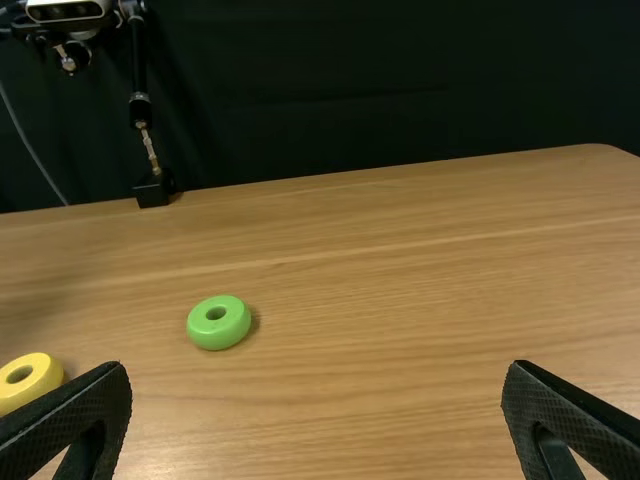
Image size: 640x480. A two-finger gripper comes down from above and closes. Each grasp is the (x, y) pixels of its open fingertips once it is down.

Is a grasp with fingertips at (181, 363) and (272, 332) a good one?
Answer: No

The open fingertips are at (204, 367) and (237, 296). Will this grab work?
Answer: Yes

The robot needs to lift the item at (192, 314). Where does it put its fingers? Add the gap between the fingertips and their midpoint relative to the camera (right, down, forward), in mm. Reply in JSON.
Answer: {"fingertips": [[177, 343], [262, 313]], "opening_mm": 74, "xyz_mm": [-79, 74, 332]}

